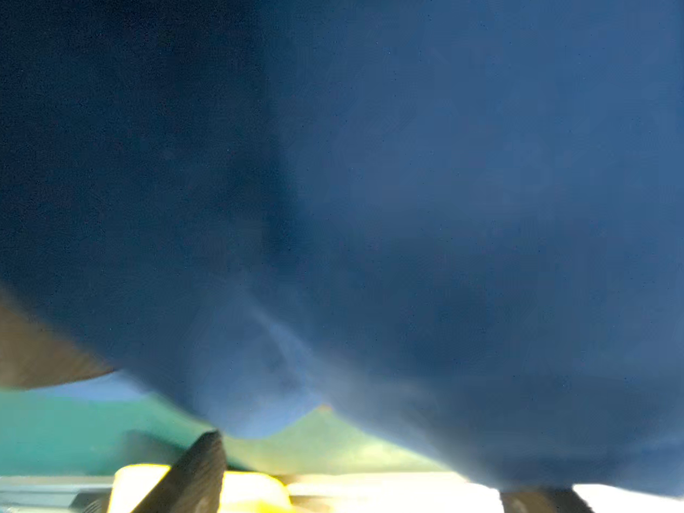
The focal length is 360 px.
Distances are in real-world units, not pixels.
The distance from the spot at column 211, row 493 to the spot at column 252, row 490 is 0.11 metres.
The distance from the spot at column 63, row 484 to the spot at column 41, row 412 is 0.13 metres.
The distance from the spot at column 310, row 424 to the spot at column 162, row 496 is 0.08 metres.
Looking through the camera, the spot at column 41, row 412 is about 0.19 metres away.
